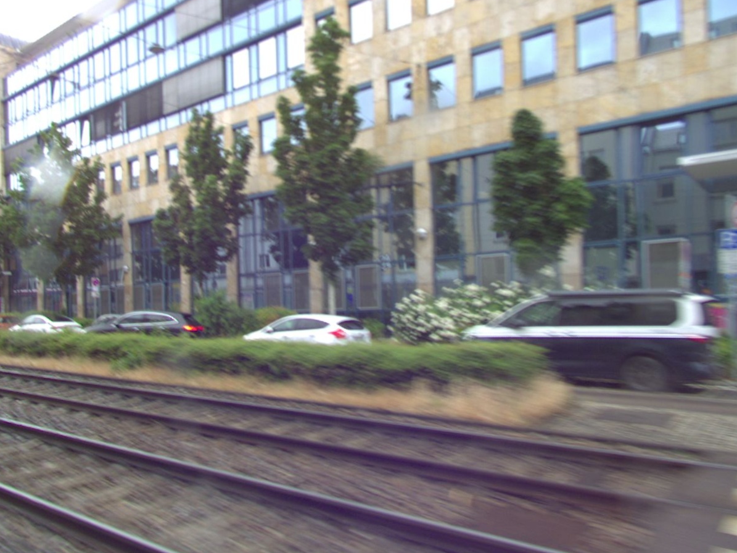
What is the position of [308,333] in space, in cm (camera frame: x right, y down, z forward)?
(-172, 158, 1742)

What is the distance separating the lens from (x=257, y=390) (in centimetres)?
1094

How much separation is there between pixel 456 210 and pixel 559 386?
529 inches

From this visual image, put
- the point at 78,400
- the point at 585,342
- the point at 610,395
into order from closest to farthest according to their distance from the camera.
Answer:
the point at 78,400 < the point at 610,395 < the point at 585,342

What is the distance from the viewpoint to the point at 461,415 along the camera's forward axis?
8447 millimetres

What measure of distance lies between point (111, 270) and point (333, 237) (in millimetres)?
18439

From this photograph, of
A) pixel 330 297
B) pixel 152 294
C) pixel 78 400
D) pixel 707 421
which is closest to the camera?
pixel 707 421

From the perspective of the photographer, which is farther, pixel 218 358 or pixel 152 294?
pixel 152 294

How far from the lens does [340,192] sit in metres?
20.4

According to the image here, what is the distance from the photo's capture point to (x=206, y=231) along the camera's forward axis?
22.8 metres

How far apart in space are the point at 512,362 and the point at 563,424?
1007mm

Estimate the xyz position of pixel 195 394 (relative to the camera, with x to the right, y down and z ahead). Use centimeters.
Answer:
(-323, 213, 1109)

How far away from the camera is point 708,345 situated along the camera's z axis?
476 inches

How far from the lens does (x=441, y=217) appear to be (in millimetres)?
22382

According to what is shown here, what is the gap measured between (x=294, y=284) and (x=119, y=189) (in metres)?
14.5

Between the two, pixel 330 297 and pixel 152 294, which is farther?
pixel 152 294

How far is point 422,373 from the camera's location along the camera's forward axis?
9408 mm

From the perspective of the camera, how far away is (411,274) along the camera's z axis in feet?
75.7

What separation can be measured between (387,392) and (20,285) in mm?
38121

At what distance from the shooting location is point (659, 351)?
1242 centimetres

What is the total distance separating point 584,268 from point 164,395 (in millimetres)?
13501

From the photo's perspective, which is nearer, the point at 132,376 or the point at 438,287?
the point at 132,376

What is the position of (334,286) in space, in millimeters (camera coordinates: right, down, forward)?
(-1162, 331, 20663)
